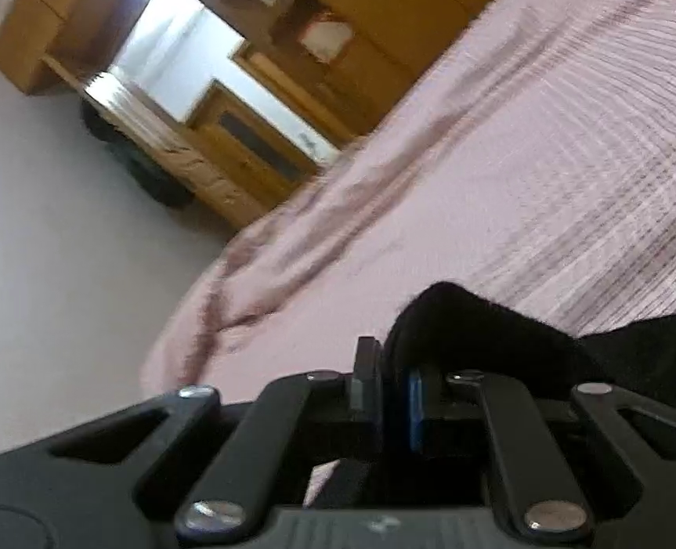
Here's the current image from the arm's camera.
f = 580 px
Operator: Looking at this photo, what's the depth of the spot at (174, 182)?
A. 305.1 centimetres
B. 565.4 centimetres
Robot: A
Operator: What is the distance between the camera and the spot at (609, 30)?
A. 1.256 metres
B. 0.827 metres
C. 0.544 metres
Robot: C
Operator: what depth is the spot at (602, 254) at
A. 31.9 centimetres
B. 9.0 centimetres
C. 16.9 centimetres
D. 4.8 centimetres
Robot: A
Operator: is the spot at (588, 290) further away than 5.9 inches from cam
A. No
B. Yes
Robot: B
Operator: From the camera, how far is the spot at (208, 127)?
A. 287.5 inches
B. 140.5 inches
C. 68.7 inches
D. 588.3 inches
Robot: B
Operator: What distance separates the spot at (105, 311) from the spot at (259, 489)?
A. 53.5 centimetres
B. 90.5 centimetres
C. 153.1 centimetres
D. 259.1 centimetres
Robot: D
